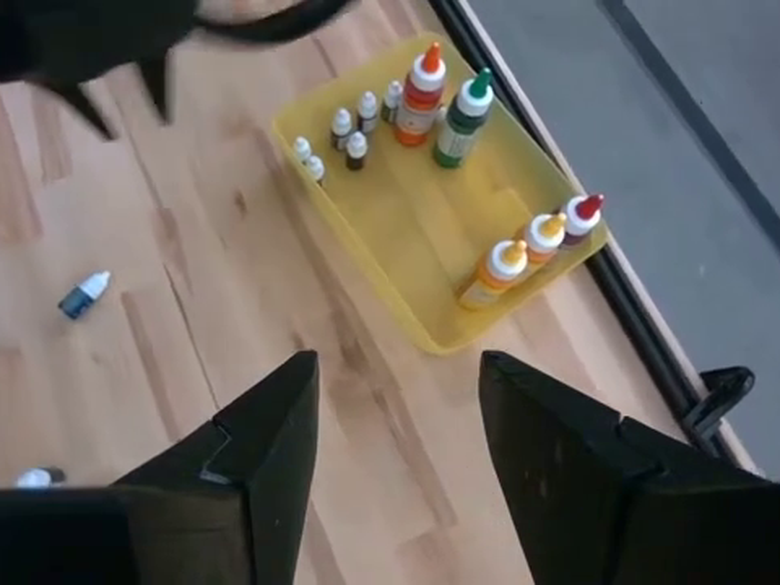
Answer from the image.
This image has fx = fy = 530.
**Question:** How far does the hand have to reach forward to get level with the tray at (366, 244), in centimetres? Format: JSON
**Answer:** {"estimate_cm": 37.8}

